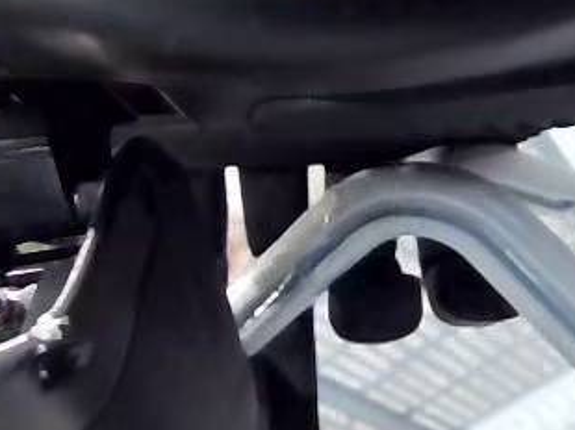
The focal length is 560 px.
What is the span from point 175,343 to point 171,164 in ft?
0.072

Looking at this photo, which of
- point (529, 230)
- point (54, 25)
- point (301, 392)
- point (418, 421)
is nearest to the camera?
point (54, 25)

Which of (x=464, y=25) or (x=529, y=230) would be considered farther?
(x=529, y=230)

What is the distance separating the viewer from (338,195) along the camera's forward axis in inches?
3.63

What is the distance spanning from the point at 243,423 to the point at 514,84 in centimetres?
5.7

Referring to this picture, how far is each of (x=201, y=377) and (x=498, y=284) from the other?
4.9 cm

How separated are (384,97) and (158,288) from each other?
32 mm

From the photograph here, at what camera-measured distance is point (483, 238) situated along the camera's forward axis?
0.087 metres

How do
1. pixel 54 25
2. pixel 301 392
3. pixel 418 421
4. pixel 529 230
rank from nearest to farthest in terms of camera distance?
1. pixel 54 25
2. pixel 529 230
3. pixel 301 392
4. pixel 418 421

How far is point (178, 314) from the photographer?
0.064m

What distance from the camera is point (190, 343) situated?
65 mm

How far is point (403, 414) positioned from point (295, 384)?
0.370 m

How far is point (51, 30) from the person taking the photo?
5.1 centimetres

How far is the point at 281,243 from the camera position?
0.318ft

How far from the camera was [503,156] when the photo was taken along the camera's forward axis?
0.097m

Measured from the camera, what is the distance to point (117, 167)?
6.1 cm

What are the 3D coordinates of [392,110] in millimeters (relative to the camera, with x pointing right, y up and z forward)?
(12, 12, 66)

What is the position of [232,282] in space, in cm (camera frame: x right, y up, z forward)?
(-1.0, -1.3, 10.6)

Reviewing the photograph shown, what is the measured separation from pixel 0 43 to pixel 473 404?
45.9cm

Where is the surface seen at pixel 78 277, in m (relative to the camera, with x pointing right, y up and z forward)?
(-0.020, -0.006, 0.052)

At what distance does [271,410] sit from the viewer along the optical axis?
0.393 feet

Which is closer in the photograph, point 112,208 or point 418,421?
point 112,208
